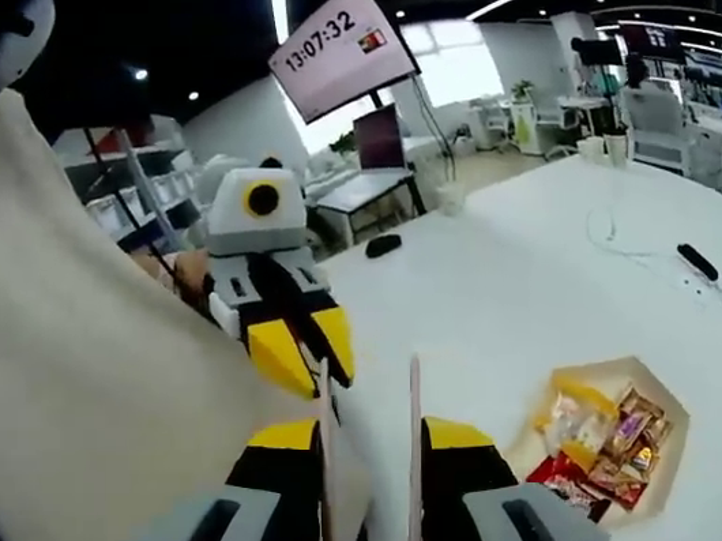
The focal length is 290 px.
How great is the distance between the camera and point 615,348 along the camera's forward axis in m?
0.258

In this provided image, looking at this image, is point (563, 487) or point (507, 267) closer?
point (563, 487)

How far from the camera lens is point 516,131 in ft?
10.593

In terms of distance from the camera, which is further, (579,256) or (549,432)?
(579,256)

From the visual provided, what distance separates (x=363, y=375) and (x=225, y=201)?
33.4 cm

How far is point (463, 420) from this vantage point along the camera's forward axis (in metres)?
0.294

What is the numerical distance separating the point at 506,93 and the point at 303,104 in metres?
4.636

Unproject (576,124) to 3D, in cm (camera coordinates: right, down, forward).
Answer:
(256.6, -181.8, 241.9)

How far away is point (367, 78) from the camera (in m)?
0.737

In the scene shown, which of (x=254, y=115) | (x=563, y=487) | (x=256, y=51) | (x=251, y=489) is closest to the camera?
(x=251, y=489)

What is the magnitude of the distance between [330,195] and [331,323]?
100.8 cm

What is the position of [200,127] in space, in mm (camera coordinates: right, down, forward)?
(-2561, -2315, 3688)

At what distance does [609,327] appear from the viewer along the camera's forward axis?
0.938 feet

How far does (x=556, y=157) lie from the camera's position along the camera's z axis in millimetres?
2886

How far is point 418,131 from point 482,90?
4.707 ft

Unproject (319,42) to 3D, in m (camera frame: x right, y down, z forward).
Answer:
(-0.141, -0.740, 0.713)

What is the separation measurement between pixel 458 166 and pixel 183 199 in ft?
11.523

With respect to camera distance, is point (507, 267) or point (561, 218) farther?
point (561, 218)

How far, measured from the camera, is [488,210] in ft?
2.363

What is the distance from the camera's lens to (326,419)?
0.334 ft

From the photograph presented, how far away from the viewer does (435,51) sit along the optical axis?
3637 mm

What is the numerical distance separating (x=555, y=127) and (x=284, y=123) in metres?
3.765

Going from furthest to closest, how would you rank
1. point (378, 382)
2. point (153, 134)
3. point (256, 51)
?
point (256, 51) > point (153, 134) > point (378, 382)
